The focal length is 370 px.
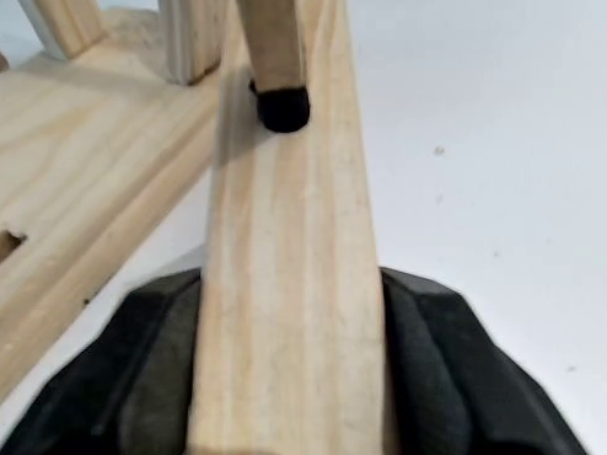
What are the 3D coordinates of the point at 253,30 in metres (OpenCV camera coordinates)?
(-0.011, -0.041, 0.083)

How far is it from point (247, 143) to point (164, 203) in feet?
0.258

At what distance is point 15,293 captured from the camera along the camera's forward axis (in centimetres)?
12.1

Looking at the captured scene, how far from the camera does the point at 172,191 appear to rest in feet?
0.552

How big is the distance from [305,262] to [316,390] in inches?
1.13

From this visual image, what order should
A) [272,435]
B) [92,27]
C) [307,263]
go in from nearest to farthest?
1. [272,435]
2. [307,263]
3. [92,27]

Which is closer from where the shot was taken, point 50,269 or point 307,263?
point 307,263

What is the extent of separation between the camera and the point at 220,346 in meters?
0.076

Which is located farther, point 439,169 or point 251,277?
point 439,169

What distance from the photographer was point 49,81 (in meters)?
0.206

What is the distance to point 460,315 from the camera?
0.067 meters

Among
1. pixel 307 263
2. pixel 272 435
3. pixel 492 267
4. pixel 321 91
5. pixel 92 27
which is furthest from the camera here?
pixel 92 27

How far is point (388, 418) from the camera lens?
68mm

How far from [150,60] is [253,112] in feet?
0.453

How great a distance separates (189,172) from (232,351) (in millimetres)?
119

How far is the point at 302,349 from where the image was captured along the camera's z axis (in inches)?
2.97

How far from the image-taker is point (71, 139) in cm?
17.1

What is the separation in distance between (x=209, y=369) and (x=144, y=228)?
0.335 ft

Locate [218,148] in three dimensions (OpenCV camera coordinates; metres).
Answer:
(-0.023, -0.021, 0.103)

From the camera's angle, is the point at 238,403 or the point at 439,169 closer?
the point at 238,403

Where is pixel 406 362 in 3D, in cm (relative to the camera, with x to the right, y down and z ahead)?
(2.0, 2.6, 7.1)

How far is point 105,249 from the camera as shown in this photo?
0.466 feet
